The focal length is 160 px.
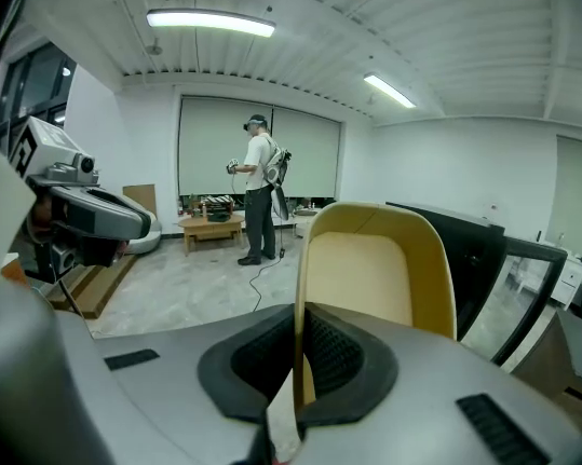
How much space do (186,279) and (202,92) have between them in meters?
2.996

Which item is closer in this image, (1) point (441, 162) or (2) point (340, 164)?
(1) point (441, 162)

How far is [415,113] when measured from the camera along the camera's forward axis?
2442mm

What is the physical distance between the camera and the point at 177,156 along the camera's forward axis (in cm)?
245.7

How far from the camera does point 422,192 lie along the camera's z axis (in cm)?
281.1

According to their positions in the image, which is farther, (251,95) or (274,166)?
(251,95)

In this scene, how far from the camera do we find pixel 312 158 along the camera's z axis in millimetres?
3473

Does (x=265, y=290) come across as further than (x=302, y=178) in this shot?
No

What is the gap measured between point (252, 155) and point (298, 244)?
5.518 feet

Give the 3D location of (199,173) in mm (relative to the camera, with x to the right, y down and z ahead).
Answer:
(-1705, -1067, 2709)

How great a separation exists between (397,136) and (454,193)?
191.4 centimetres

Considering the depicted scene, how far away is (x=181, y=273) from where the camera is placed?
5.779 feet

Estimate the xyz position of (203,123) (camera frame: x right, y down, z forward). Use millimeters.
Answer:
(-1615, -1928, 2419)

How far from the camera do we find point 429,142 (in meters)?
2.459

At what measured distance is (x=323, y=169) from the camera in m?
3.667

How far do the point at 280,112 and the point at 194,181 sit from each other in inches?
85.59

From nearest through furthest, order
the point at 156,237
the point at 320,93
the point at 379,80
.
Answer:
the point at 379,80 → the point at 156,237 → the point at 320,93

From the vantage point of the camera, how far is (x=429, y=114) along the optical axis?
7.143 feet

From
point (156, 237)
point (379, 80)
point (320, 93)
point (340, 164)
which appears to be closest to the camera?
point (379, 80)

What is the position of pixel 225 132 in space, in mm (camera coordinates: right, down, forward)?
(-1252, -1835, 2625)

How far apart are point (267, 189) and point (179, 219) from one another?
1.993m

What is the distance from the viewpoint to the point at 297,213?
3.512 metres

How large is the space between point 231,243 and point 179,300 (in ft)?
4.677
